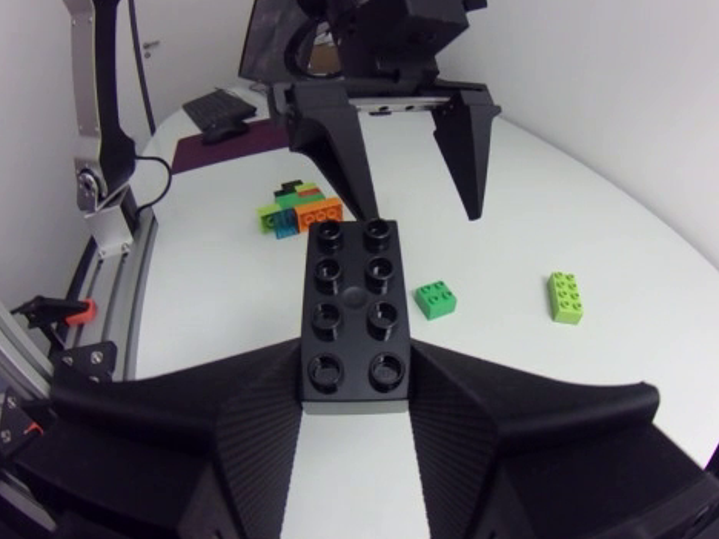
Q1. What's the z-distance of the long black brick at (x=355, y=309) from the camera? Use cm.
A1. 10.4 cm.

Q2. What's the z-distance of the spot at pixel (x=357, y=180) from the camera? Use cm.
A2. 18.6 cm.

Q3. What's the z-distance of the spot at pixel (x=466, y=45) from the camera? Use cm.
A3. 90.1 cm.

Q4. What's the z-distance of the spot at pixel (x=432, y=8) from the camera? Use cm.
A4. 14.2 cm.

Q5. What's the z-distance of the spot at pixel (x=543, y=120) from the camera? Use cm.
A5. 74.9 cm.

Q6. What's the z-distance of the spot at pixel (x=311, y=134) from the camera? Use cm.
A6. 19.8 cm.

